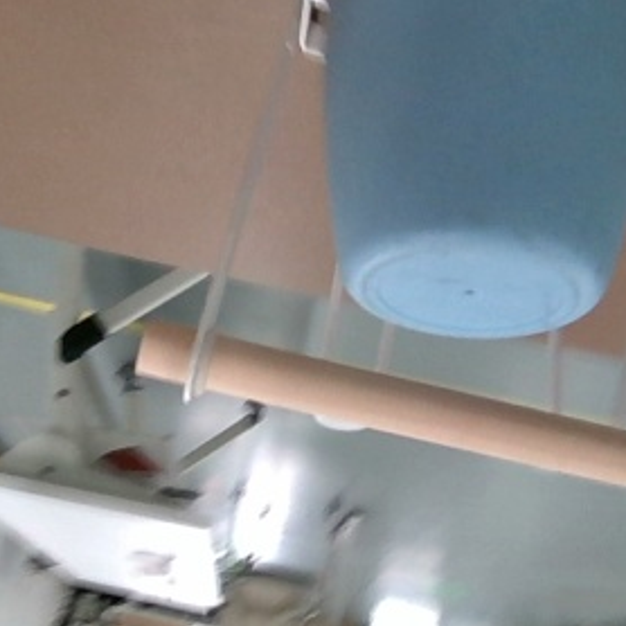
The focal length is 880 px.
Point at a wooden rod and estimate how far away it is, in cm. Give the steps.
Pixel: (561, 444)
Edge pixels: (594, 480), (607, 426)
Size in the image = √((607 − 594)² + (480 − 426)²) = 56 px
Real size ≈ 1.4 cm
Distance from the camera = focal length × real size ÷ size in the image = 880 × 1.4 ÷ 56 = 22.0 cm
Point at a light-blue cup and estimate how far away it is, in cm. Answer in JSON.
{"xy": [483, 50], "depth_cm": 15.9}
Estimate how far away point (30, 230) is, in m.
0.544
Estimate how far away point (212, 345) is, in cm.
21.2
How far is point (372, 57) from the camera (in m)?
0.173
